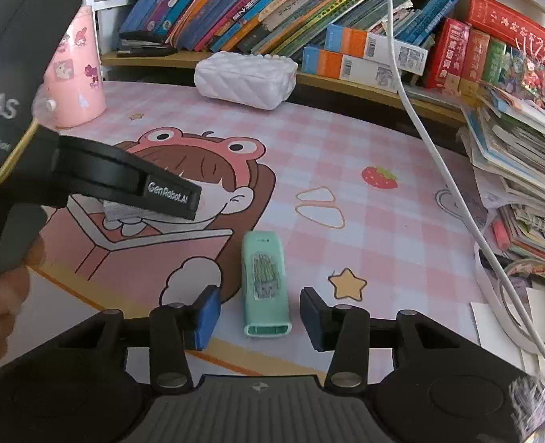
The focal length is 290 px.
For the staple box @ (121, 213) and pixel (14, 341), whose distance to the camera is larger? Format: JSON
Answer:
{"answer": "staple box @ (121, 213)"}
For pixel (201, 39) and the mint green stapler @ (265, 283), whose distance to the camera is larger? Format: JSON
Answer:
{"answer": "pixel (201, 39)"}
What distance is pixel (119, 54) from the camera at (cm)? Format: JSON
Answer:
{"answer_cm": 45.7}
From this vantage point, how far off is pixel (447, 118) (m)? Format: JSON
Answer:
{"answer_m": 0.347}
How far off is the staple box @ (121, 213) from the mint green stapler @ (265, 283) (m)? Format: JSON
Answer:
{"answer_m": 0.131}
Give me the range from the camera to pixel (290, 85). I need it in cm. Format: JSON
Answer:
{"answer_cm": 35.5}
